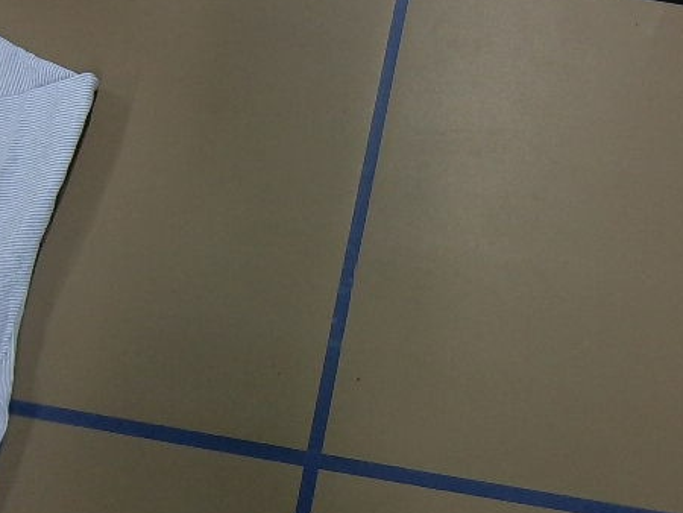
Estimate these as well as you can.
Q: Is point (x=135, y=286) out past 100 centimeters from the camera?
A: No
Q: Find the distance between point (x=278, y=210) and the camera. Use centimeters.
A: 52.2
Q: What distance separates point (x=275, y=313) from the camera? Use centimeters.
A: 50.4
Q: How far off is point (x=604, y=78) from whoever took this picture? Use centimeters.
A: 54.5
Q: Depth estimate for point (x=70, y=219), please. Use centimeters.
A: 52.3
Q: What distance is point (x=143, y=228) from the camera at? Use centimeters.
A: 52.0
